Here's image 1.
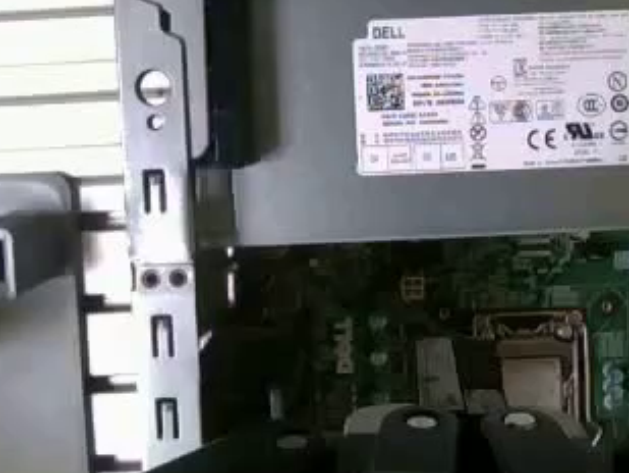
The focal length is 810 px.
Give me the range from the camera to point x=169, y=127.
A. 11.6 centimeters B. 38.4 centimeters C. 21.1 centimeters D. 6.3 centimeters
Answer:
C
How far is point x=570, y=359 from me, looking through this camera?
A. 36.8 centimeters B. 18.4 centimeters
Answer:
A
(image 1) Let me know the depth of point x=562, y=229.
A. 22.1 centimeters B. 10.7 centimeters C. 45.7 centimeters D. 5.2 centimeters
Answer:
A
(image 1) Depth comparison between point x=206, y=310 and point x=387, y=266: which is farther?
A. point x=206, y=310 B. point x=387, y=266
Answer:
B
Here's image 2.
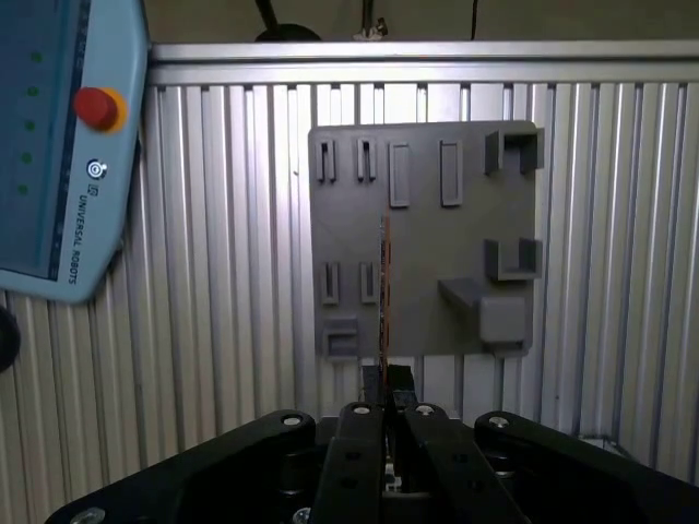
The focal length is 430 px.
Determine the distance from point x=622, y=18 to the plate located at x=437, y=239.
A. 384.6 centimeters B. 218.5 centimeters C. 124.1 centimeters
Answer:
C
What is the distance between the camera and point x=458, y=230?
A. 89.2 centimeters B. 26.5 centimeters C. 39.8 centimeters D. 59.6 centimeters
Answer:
C
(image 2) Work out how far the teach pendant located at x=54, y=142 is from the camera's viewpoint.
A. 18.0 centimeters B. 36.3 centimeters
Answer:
B
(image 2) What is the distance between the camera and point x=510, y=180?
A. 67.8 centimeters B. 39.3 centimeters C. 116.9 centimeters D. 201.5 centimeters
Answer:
B
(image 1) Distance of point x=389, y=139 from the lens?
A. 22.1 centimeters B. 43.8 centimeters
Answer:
A
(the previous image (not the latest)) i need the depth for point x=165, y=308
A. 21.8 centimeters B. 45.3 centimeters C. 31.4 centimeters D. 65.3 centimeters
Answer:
A
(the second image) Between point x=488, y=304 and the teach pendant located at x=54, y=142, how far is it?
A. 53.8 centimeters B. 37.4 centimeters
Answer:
B
